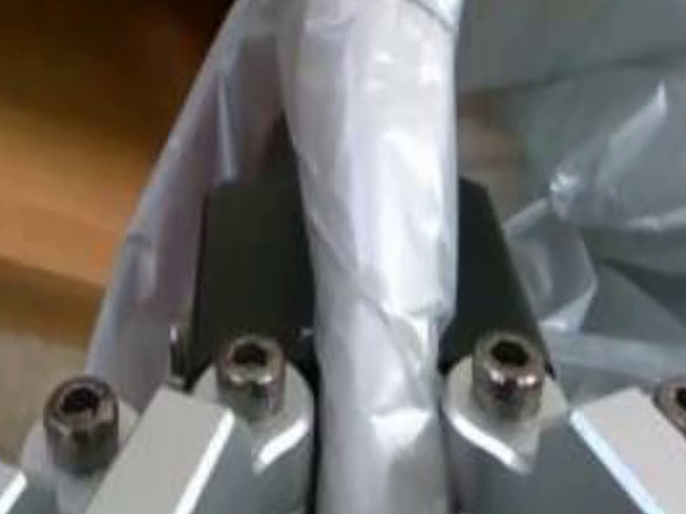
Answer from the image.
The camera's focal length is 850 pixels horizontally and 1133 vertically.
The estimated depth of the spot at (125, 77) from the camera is 53.1 cm.
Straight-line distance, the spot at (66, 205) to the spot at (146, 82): 10.5 cm.
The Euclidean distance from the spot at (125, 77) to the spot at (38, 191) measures 10.0 cm.
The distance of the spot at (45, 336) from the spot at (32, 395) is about 2.8 cm.
